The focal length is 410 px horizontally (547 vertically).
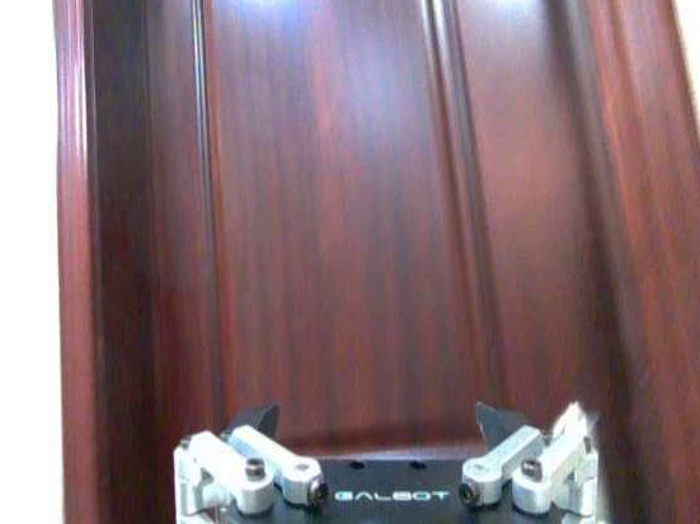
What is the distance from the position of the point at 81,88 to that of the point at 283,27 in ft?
1.09

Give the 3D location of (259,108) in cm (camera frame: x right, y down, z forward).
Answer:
(-14.3, -18.2, 66.3)

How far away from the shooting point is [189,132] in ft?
2.36

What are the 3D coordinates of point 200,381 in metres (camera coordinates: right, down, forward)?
(-0.240, 0.143, 0.661)

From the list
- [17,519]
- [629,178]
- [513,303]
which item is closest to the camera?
[629,178]

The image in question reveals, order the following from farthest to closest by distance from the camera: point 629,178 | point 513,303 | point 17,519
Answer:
point 17,519, point 513,303, point 629,178

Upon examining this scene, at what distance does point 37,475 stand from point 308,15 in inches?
27.06

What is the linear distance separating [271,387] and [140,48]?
0.54 meters

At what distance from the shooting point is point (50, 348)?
0.68 metres

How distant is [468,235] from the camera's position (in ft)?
1.67

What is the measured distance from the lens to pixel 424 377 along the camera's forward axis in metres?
0.52

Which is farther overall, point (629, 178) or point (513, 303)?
point (513, 303)

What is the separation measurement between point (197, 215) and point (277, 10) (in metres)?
0.28

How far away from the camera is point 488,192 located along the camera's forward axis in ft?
1.65

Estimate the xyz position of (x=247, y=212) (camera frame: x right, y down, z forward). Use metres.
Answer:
(-0.161, -0.058, 0.654)

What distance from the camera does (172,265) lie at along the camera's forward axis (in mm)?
708

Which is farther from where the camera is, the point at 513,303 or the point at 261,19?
the point at 261,19

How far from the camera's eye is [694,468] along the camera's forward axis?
30.5cm

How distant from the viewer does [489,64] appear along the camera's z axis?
516 millimetres

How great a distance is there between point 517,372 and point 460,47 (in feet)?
1.03

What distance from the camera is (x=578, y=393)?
1.439 ft

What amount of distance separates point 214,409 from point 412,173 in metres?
0.41

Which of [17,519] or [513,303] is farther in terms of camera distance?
[17,519]
